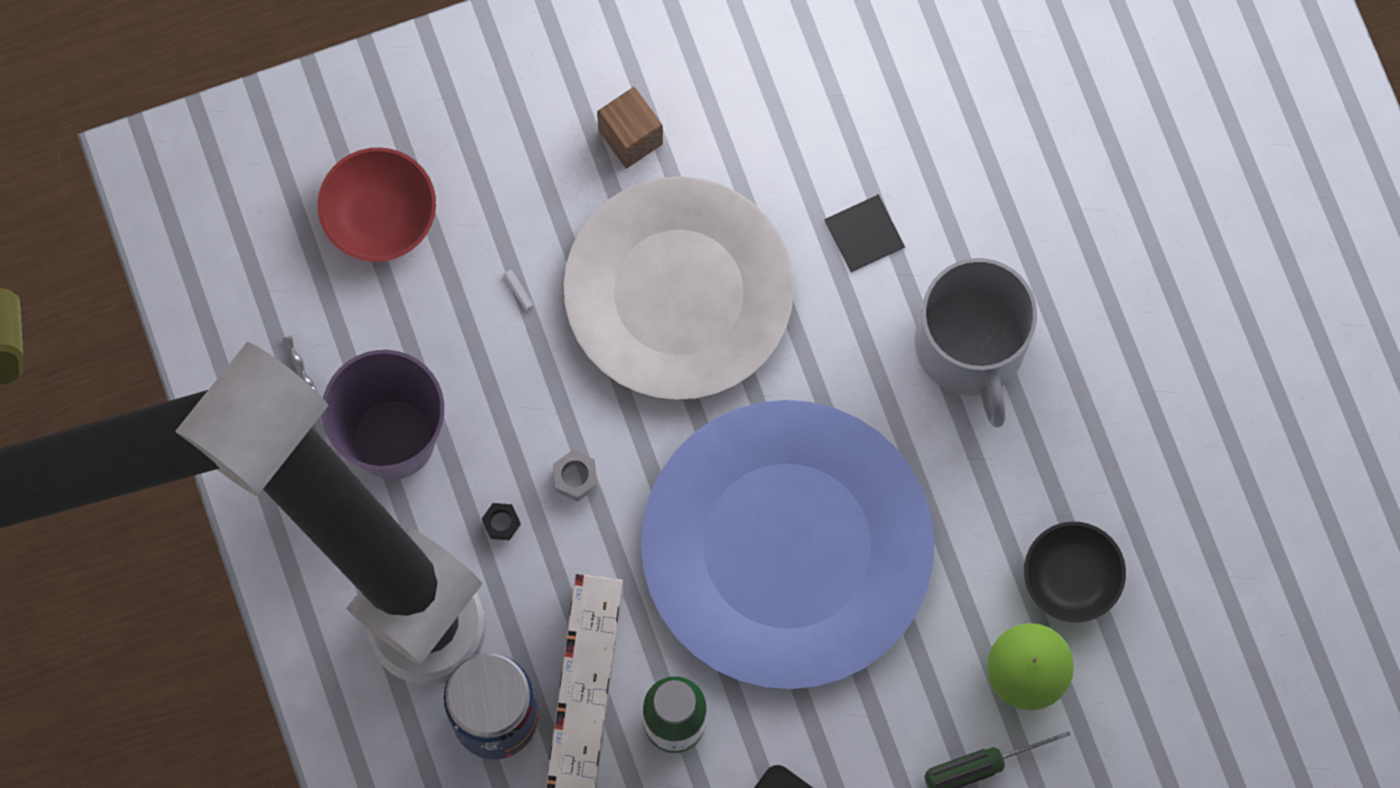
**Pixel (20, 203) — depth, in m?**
3.63 m.

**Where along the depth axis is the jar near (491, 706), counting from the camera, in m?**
2.64 m.

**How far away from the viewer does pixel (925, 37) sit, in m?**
2.88 m.

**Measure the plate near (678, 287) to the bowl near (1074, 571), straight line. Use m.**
0.37 m.

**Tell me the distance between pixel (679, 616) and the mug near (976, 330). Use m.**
0.32 m.

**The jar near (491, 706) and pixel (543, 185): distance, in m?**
0.44 m.

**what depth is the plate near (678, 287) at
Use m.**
2.83 m.

